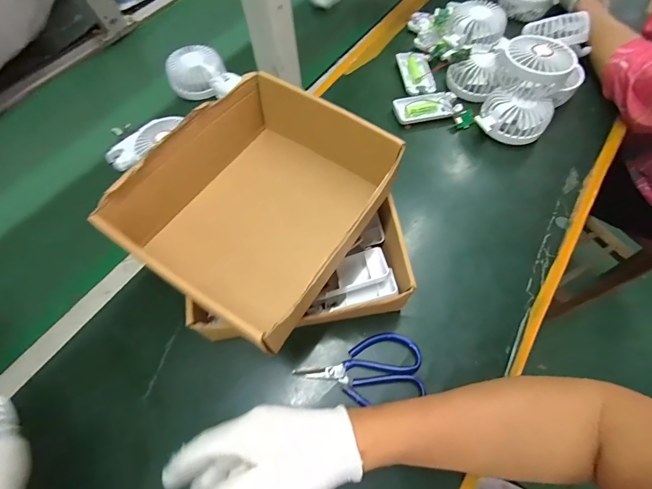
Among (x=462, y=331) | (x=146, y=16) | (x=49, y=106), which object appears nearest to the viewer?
(x=462, y=331)

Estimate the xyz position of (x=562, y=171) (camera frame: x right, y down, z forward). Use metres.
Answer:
(0.315, -0.097, 0.445)

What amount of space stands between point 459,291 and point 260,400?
0.245 m

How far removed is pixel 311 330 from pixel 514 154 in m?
0.369

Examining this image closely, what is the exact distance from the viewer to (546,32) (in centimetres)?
48.9

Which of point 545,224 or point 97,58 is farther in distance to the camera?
point 97,58

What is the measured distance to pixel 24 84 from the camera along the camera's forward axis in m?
0.566

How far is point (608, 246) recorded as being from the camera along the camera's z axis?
3.365ft

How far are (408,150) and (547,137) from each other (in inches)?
7.56

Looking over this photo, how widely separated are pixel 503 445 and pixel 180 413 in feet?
0.971

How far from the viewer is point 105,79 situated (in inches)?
24.19

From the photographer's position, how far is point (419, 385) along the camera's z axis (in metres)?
0.331

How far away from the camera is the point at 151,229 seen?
1.043 feet

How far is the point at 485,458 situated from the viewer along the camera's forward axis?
261 mm

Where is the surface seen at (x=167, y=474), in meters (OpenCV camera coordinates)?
(-0.127, 0.183, 0.266)

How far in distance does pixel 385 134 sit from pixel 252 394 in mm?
290

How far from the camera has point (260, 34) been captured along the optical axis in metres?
0.378

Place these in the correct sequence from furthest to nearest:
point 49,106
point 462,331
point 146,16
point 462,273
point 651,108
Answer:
point 146,16, point 49,106, point 651,108, point 462,273, point 462,331

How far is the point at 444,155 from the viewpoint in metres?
0.482

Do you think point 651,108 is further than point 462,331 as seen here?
Yes

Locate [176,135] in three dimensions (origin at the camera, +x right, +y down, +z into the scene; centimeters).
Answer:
(-13.5, -9.9, 30.1)

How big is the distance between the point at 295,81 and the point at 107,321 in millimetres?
361

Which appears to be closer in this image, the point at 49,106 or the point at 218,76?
the point at 218,76
